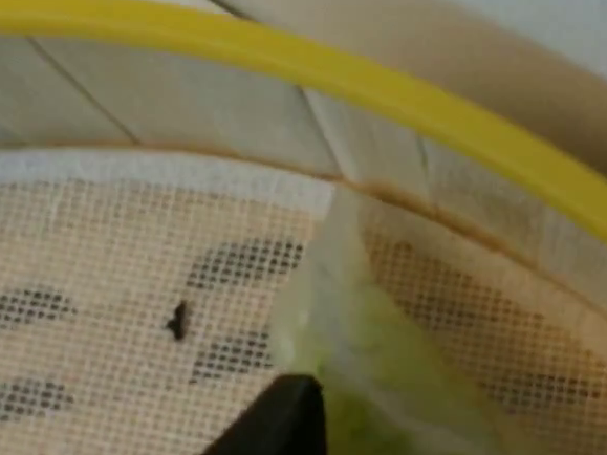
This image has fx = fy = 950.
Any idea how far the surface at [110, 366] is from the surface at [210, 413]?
The straight-line distance between the surface at [110, 366] and the surface at [210, 413] is 1.7 centimetres.
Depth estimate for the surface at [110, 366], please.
The distance from the camera to the surface at [110, 366] is 14.8 centimetres.
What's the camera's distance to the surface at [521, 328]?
In this image, the depth of the surface at [521, 328] is roughly 13.5 centimetres.
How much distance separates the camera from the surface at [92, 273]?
The surface at [92, 273] sits 15.3 centimetres from the camera.
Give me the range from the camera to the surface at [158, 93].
The distance between the lens and the surface at [158, 93] is 14.0 centimetres.
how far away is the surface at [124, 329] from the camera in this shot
The surface at [124, 329] is at a depth of 14.9 centimetres.
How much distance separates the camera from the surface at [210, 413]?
The camera depth at the surface at [210, 413] is 14.2 centimetres.
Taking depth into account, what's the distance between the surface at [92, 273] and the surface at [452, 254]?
Taking depth into account, the surface at [92, 273] and the surface at [452, 254] are 5.5 centimetres apart.
